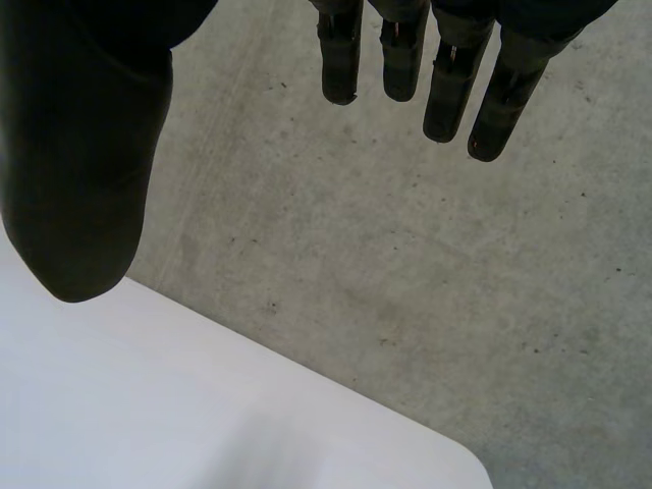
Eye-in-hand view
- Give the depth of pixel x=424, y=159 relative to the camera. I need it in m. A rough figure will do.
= 0.64
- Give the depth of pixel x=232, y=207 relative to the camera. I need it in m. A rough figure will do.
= 0.69
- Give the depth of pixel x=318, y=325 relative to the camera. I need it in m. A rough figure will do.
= 0.70
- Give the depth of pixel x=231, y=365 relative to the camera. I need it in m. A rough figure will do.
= 0.64
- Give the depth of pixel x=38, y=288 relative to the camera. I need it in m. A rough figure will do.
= 0.59
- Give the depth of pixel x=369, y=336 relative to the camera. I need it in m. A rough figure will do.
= 0.70
